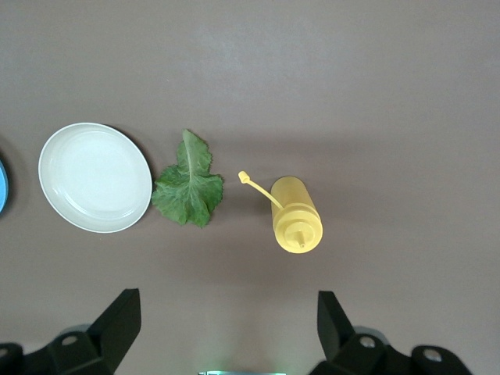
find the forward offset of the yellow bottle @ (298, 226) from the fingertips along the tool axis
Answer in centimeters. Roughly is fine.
It's 21 cm.
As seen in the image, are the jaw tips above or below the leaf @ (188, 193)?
In the image, the jaw tips are below the leaf @ (188, 193).
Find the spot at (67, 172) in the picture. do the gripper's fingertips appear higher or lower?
The gripper's fingertips are lower in the picture.
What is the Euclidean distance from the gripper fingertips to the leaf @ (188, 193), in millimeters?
376 mm.
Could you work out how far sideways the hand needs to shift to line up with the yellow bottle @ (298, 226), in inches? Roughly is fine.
It comes to 3 in to the right.
